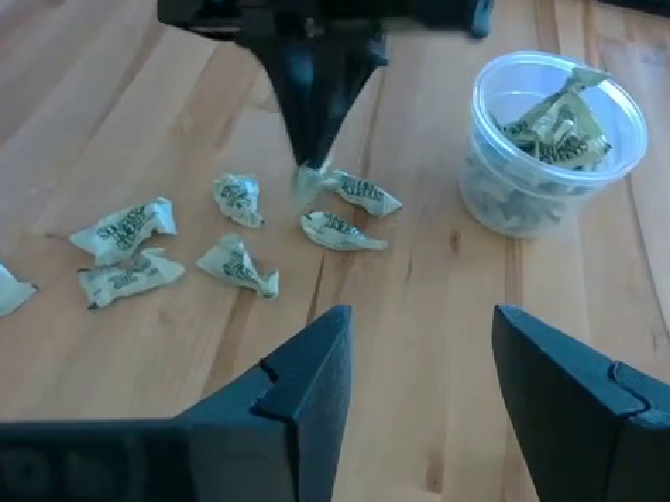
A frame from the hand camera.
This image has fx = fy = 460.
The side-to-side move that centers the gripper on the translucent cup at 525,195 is 7 centimetres right.
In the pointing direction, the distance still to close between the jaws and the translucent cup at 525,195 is 17 centimetres.
